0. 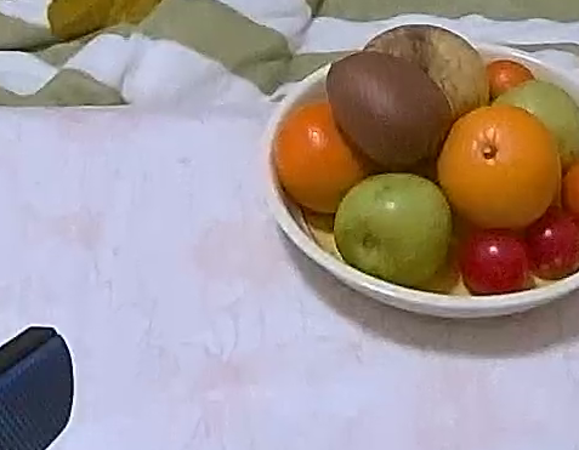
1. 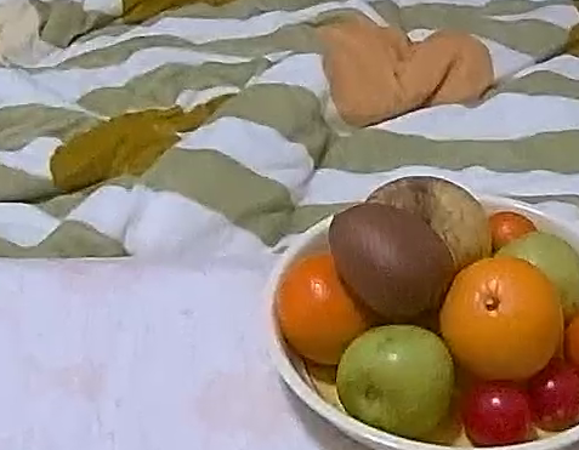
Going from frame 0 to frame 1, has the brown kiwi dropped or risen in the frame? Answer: dropped
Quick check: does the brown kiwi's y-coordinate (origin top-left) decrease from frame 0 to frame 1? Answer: no
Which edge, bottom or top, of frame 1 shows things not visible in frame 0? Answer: top
